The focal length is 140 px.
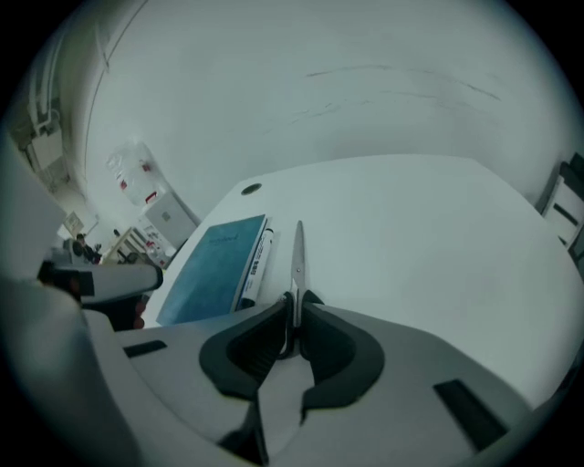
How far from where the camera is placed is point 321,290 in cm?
13.8

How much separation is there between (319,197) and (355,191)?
0.235 feet

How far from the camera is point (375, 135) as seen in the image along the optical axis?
45.4cm

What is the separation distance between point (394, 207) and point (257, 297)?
239mm

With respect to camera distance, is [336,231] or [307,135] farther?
[307,135]

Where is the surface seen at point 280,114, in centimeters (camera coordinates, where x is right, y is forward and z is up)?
(-5.3, 47.1, 50.3)

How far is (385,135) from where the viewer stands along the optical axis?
44.2 cm

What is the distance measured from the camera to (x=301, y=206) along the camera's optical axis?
0.850 ft

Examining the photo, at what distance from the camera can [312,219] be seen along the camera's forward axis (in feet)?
0.734

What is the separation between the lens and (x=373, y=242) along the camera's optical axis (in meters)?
0.161

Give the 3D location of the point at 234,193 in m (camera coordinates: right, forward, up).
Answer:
(-0.196, 0.427, 0.134)

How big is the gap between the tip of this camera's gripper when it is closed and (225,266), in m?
0.117

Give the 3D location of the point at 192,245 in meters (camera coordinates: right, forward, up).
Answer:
(-0.229, 0.275, -0.027)

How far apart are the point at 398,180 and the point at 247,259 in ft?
1.083

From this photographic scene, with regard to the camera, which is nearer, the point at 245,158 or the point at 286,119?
the point at 286,119

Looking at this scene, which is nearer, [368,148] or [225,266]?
[225,266]

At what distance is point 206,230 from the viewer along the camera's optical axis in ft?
0.998

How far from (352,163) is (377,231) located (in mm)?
273

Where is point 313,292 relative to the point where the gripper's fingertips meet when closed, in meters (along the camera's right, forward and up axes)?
(0.028, 0.032, -0.009)

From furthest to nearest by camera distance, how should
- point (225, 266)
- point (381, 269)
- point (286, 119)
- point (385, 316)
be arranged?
point (286, 119), point (225, 266), point (381, 269), point (385, 316)

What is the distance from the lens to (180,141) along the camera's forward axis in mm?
584

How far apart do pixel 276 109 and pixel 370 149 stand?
1.422ft

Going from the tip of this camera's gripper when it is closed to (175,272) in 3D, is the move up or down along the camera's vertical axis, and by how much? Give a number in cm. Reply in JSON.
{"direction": "down", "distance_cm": 2.5}

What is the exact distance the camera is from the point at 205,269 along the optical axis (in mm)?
190

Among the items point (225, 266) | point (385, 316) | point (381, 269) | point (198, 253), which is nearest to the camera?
point (385, 316)

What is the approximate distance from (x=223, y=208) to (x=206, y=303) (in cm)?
29.0

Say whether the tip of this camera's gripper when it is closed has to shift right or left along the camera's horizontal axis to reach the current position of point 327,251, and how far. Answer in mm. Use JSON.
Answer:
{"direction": "right", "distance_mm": 50}
